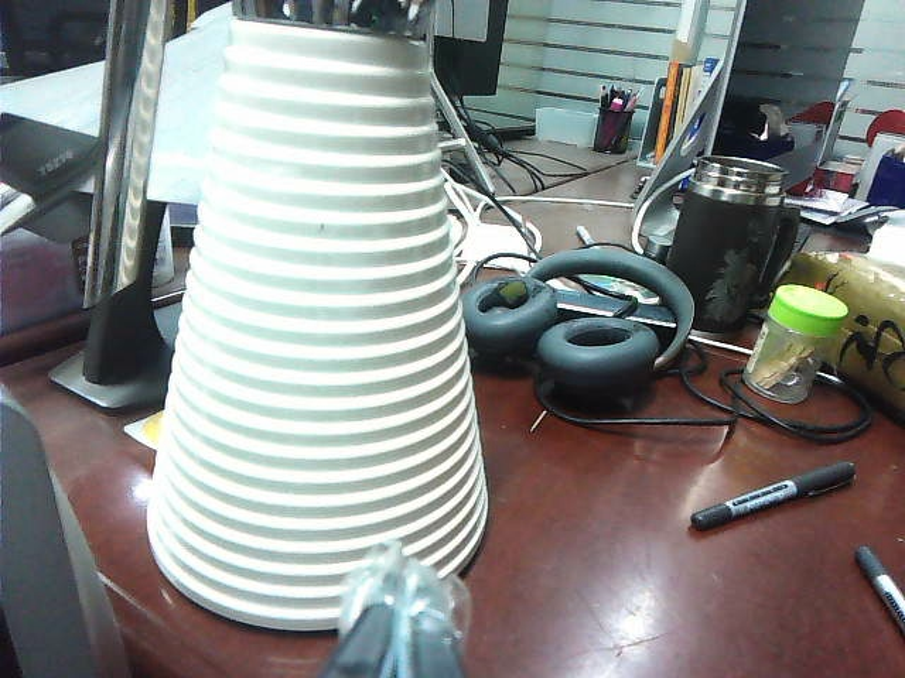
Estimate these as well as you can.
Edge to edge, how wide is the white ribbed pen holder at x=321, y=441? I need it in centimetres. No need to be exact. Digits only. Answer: 12
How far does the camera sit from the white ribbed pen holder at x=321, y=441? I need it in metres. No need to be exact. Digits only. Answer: 0.24
